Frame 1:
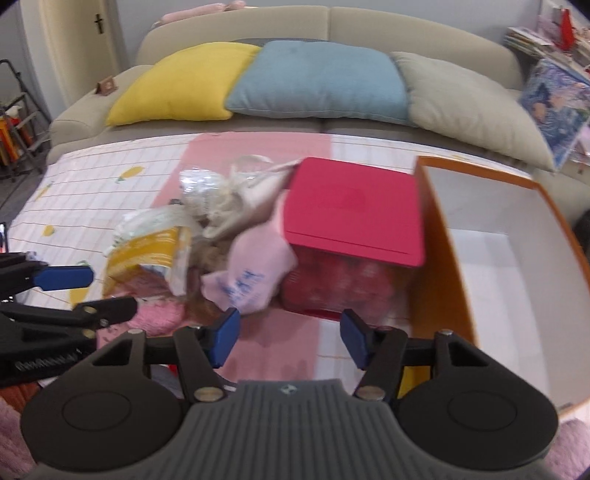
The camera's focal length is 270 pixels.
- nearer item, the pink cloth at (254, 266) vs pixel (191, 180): The pink cloth at (254, 266)
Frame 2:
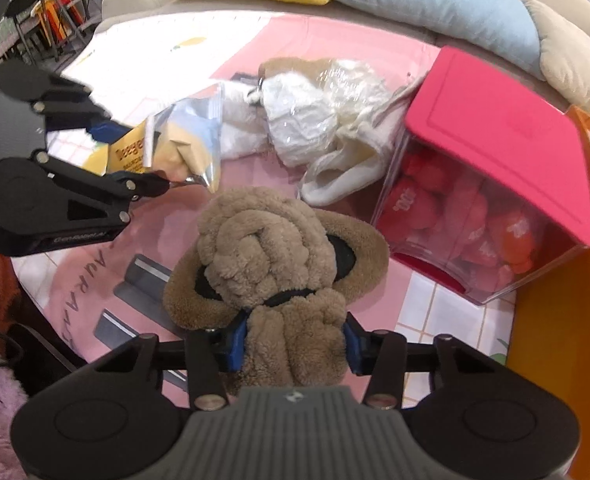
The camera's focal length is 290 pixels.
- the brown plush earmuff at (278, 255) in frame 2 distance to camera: 129 millimetres
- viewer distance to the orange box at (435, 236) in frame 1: 227 millimetres
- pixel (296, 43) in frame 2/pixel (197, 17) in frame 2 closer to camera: Pixel (296, 43) in frame 2
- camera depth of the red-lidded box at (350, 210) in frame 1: 225 millimetres
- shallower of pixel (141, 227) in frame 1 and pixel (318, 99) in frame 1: Pixel (141, 227) in frame 1
